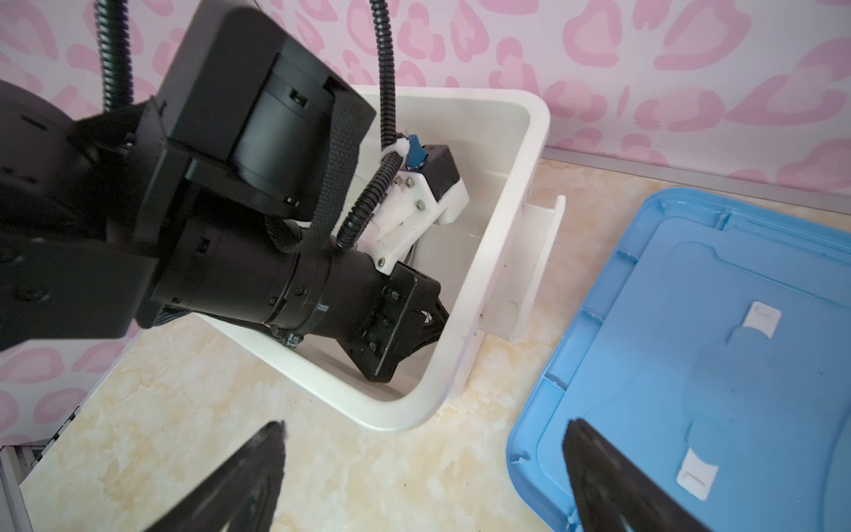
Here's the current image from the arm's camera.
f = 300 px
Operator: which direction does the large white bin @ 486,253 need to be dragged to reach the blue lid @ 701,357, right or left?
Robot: right
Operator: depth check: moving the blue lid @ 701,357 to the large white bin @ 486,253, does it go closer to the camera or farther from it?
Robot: closer
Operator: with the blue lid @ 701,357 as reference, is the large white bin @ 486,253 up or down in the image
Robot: up
